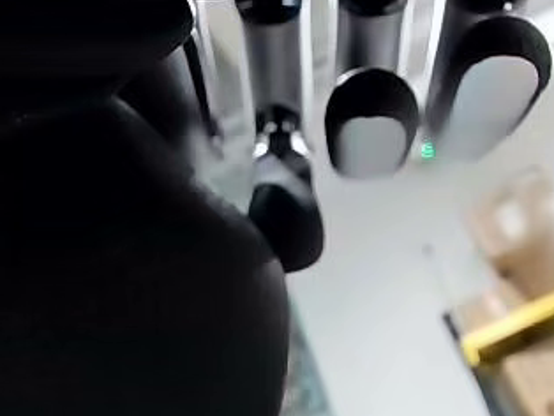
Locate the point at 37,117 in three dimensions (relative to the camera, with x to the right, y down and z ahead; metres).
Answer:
(-0.032, -0.012, 0.073)

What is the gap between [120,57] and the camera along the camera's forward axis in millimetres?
67

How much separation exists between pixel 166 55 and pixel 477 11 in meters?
0.062

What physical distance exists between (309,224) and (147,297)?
5.3 cm

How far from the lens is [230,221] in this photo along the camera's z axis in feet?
0.294

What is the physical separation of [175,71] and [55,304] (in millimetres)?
55

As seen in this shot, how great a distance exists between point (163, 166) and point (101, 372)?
3.2cm

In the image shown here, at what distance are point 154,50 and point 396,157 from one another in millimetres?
74

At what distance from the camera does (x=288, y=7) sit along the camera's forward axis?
0.345 feet

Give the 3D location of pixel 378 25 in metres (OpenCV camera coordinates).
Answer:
(0.020, -0.036, 0.105)

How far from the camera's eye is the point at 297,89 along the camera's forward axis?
12.3 cm

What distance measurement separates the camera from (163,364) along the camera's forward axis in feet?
0.241

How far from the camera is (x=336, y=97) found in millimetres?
123

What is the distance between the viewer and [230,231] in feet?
0.289

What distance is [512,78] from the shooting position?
0.103m

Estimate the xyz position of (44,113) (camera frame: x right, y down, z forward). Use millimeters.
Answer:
(-31, -13, 73)

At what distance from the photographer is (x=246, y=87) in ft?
0.454

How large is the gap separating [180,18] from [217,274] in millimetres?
38
